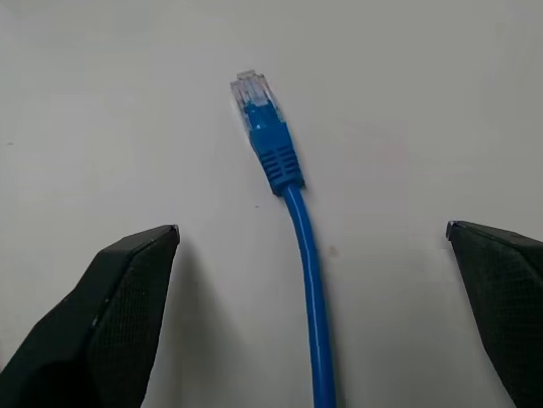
<question>Along the viewing direction, how far away is the spot at pixel x=262, y=350?
(a) 1 in
(b) 2 in
(c) 7 in
(d) 4 in</question>
<answer>d</answer>
<question>What's the distance from my viewpoint to the spot at pixel x=173, y=393?
(a) 2 in
(b) 6 in
(c) 4 in</question>
<answer>c</answer>
<question>Let me know whether the spot at pixel x=283, y=275 is farther from the camera than 9.5 in.
(a) No
(b) Yes</question>
<answer>a</answer>
<question>Give the 3D distance separating the spot at pixel x=55, y=315 and the spot at pixel x=393, y=327.
(a) 10 in
(b) 6 in
(c) 3 in</question>
<answer>c</answer>
<question>please estimate depth for the spot at pixel x=393, y=327
(a) 4 in
(b) 2 in
(c) 10 in
(d) 6 in</question>
<answer>a</answer>
<question>For this image, is the spot at pixel x=55, y=315 less than 5.9 in away from the camera?
(a) No
(b) Yes</question>
<answer>b</answer>
<question>what depth is the spot at pixel x=389, y=348 at
(a) 4 in
(b) 7 in</question>
<answer>a</answer>
<question>Estimate depth: the spot at pixel x=328, y=213.
(a) 1 in
(b) 2 in
(c) 4 in
(d) 10 in</question>
<answer>c</answer>
